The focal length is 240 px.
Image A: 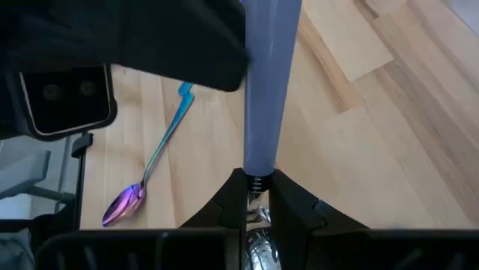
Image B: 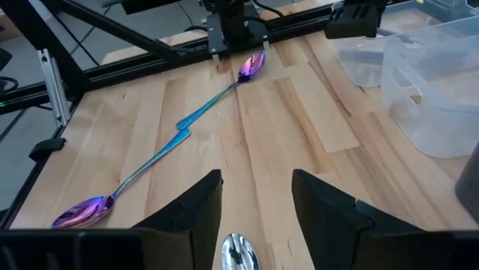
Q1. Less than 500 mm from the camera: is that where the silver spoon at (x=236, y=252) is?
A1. Yes

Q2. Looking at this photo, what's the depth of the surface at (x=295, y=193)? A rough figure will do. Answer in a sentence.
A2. The surface at (x=295, y=193) sits about 104 mm away.

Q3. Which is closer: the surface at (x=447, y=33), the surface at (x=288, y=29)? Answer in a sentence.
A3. The surface at (x=447, y=33) is nearer the lens.

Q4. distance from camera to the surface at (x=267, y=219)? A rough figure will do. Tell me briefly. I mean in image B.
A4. Close to 256 mm.

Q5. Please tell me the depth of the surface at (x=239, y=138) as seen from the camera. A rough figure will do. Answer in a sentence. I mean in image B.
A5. The depth is 342 mm.

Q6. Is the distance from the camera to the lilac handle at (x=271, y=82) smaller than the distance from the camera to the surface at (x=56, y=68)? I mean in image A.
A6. Yes

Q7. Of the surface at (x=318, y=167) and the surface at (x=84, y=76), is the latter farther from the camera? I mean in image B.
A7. Yes

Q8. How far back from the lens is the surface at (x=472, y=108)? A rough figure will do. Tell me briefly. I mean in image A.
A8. Around 175 mm.

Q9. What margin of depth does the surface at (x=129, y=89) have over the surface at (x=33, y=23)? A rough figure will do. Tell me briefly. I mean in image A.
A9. 364 mm more distance.

